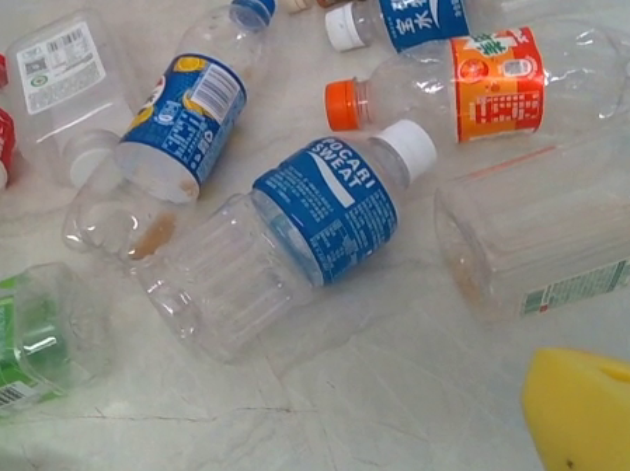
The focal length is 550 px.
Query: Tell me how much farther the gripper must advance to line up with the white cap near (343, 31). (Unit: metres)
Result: 0.318 metres
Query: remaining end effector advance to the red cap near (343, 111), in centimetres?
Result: 23.4 centimetres
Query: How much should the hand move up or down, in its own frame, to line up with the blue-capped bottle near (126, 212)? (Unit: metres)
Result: 0.076 metres down
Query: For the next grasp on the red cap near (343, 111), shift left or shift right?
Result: right
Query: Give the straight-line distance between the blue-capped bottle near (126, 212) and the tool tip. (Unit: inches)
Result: 8.2 inches
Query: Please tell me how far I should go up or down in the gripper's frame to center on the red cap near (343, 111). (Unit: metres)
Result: 0.036 metres down
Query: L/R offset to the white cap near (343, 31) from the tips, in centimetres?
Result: 7.0 centimetres right
